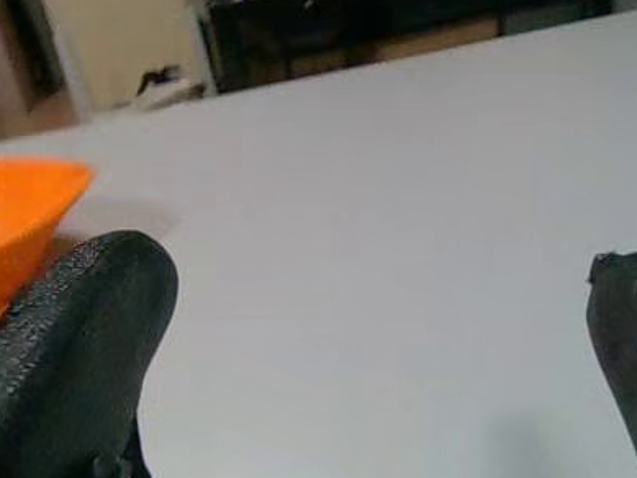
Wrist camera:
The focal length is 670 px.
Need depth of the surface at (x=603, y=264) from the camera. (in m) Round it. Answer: 0.10
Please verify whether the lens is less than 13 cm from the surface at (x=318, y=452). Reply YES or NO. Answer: NO.
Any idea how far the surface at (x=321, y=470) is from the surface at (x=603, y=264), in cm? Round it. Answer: 17
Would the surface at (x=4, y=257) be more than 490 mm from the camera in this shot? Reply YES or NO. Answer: NO.
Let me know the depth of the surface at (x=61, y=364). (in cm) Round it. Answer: 7
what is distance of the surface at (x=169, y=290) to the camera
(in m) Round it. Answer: 0.10
